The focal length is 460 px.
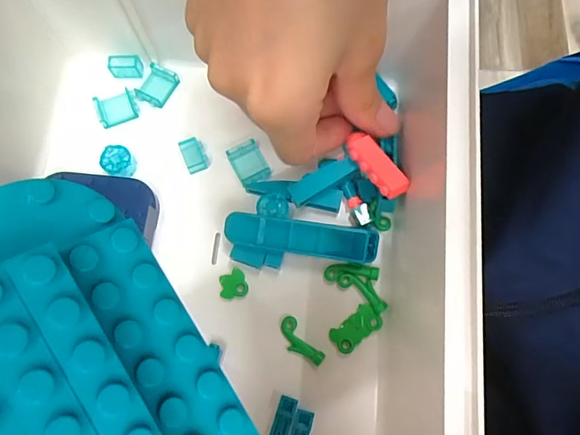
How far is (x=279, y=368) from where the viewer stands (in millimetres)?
211

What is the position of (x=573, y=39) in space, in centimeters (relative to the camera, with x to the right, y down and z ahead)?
(59.7, -37.6, 96.9)

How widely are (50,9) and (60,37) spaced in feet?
0.064

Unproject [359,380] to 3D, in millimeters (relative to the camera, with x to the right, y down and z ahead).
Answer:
(31, 74, 208)

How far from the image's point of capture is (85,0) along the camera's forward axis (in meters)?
0.214

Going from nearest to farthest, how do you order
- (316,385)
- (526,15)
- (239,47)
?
(239,47) < (316,385) < (526,15)

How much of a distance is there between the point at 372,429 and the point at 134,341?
150mm

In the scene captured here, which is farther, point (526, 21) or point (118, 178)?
point (526, 21)

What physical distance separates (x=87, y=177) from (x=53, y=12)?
3.18 inches

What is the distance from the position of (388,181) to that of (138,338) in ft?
0.478

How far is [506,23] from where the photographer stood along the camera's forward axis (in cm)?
97.7

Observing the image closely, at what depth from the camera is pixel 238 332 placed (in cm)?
21.4

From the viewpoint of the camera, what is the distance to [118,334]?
0.083m

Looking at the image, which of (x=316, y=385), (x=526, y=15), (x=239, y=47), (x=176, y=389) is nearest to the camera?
(x=176, y=389)

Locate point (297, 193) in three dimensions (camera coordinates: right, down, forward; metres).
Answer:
(0.004, -0.012, 0.222)

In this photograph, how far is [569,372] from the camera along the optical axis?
22.2cm

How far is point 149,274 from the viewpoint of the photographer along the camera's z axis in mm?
89

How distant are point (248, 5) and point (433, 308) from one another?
6.00 inches

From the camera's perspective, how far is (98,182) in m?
0.230

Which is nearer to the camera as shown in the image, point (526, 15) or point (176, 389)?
point (176, 389)

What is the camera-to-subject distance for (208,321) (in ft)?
0.705

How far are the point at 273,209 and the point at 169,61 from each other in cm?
10.4
